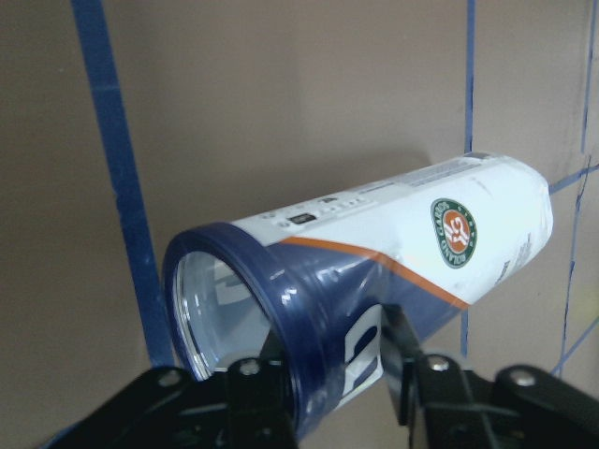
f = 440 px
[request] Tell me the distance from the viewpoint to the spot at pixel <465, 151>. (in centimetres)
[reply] 31.3 centimetres
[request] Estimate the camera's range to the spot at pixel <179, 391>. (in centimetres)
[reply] 10.1 centimetres
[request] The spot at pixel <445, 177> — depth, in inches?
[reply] 8.1 inches
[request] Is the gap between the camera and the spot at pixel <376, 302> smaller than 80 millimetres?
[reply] no
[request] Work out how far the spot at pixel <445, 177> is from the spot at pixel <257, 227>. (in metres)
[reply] 0.107 metres
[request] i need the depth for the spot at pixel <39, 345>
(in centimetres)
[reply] 14.9 centimetres
